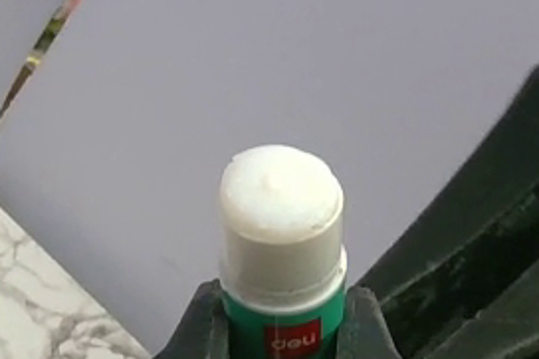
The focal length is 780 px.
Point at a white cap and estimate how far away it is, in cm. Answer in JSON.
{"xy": [280, 197], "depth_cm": 10.7}
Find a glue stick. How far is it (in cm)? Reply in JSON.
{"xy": [280, 270], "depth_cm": 10.9}
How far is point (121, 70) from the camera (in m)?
0.864
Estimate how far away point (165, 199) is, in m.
0.871
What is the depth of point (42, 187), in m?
0.918
